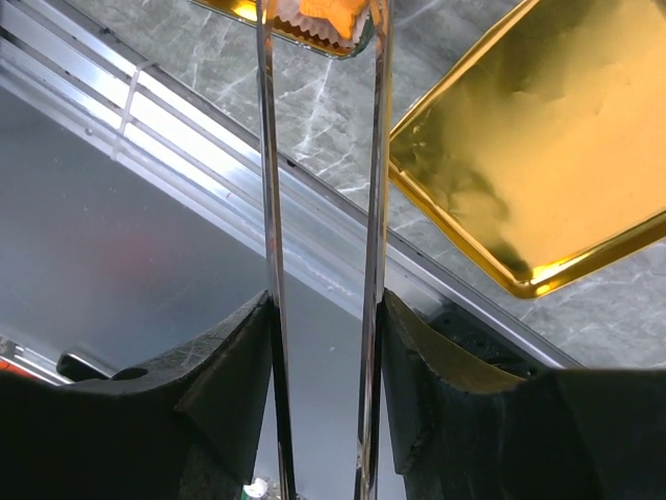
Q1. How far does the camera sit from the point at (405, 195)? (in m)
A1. 0.297 meters or so.

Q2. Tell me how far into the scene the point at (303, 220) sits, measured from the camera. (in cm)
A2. Roughly 34.3 centimeters from the viewpoint.

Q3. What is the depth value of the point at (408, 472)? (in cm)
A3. The point at (408, 472) sits about 8.5 centimeters away.

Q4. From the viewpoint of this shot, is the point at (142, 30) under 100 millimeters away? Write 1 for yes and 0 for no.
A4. 0

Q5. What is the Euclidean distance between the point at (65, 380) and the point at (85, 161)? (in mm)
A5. Around 408 millimeters, point to point.

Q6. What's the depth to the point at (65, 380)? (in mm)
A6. Around 598 millimeters.

